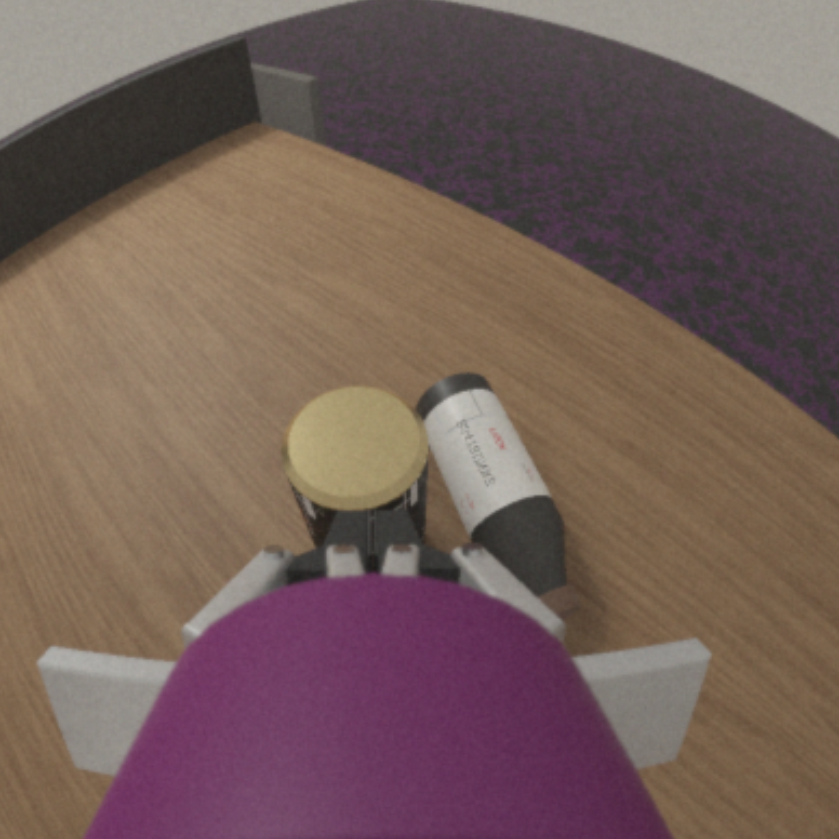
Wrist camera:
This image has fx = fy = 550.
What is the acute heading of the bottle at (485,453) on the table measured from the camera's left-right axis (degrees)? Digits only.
70
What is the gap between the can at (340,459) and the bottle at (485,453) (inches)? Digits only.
0.8
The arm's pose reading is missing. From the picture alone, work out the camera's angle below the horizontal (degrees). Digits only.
54
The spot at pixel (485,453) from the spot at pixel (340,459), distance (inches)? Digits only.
4.3
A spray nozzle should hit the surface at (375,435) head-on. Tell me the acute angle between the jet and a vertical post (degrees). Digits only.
0
